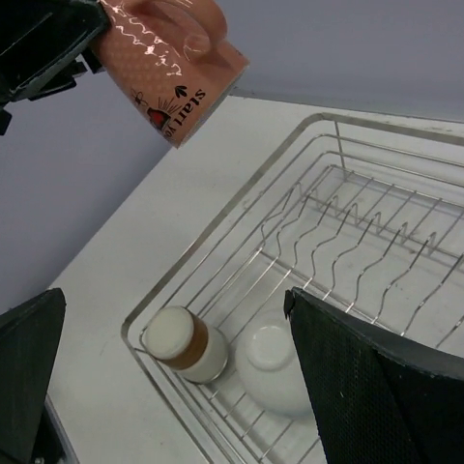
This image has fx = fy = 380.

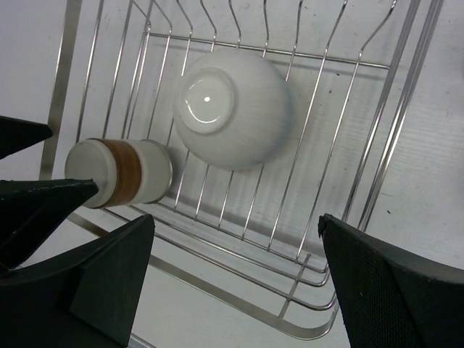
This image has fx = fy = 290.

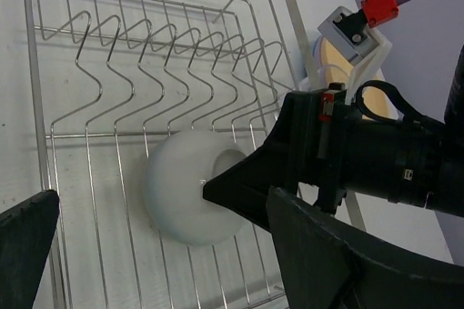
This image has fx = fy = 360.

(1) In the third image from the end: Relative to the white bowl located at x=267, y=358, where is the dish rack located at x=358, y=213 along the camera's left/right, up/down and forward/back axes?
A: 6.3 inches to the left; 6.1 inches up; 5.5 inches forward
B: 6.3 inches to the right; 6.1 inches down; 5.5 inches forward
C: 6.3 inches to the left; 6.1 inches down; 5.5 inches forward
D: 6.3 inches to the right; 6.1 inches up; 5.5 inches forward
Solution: D: 6.3 inches to the right; 6.1 inches up; 5.5 inches forward
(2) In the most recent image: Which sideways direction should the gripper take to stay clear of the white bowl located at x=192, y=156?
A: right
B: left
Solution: B: left
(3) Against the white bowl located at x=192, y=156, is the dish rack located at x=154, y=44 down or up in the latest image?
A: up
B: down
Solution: A: up
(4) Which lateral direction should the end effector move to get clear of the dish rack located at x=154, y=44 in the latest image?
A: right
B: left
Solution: A: right
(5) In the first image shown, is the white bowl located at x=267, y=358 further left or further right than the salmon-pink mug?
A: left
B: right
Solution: B: right
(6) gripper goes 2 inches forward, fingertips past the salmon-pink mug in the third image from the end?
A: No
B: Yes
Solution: A: No
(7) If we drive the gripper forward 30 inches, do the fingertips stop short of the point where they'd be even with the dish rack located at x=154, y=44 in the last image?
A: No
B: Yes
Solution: A: No
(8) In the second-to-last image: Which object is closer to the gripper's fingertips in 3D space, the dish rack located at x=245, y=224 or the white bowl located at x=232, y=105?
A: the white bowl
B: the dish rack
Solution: A: the white bowl
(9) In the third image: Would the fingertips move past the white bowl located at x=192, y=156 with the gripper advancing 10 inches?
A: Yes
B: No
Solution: A: Yes
